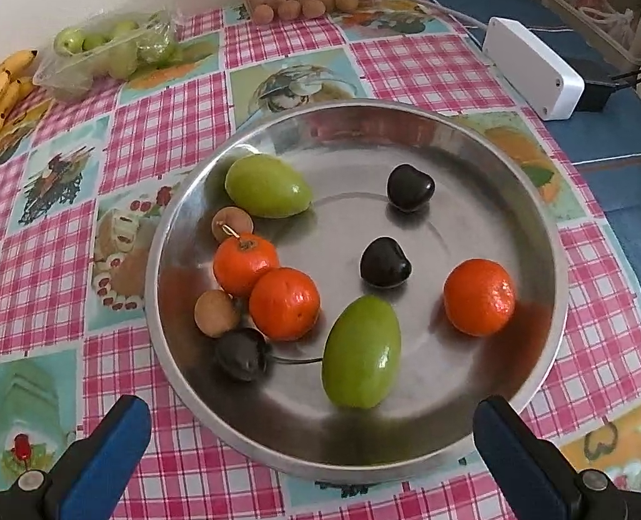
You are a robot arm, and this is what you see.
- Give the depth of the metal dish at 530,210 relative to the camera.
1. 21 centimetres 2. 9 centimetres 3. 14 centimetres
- 1. 21 centimetres
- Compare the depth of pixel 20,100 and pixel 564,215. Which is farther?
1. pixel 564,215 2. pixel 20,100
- 2. pixel 20,100
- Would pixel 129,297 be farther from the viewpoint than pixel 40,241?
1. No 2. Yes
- 1. No
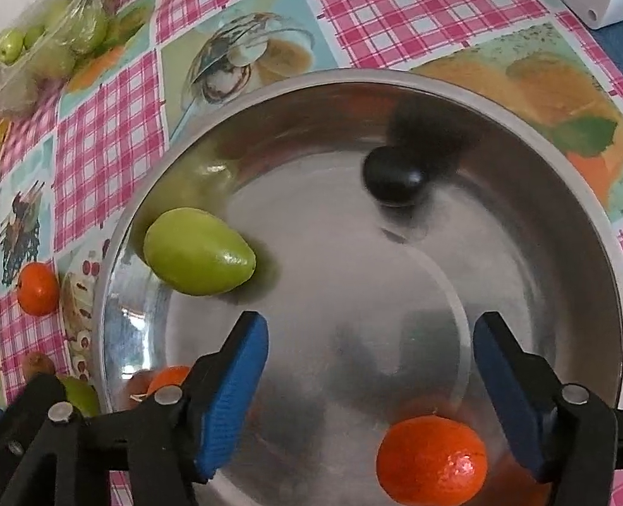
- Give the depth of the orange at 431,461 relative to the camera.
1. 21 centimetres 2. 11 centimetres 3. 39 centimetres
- 2. 11 centimetres
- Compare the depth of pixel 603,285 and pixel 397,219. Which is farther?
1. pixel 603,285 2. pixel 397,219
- 2. pixel 397,219
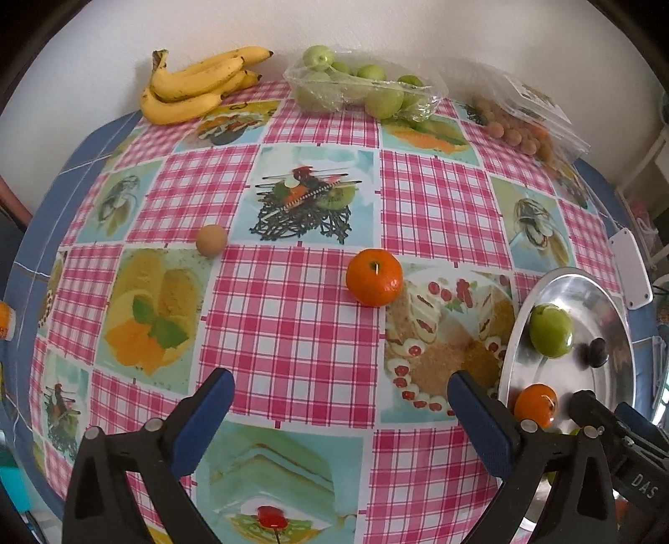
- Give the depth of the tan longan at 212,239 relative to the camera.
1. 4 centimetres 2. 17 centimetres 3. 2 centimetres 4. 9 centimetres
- 2. 17 centimetres
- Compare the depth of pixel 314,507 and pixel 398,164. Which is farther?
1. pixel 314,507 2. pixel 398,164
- 2. pixel 398,164
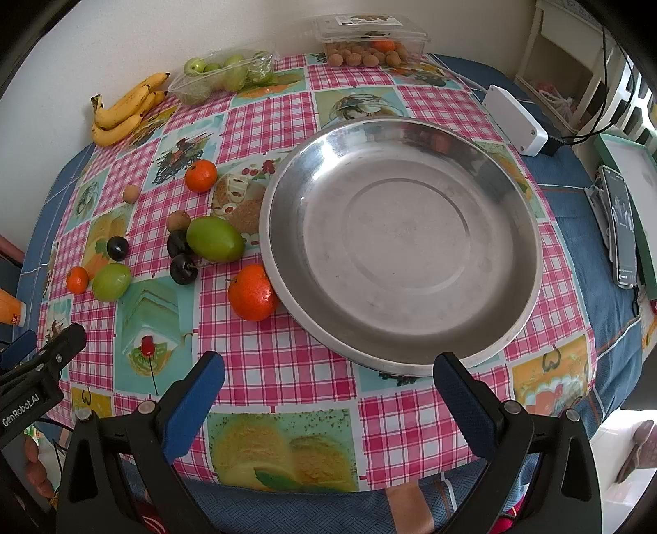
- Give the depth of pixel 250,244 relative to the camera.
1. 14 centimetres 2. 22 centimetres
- 2. 22 centimetres
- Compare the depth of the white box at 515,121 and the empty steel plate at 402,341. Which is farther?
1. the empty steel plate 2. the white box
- 2. the white box
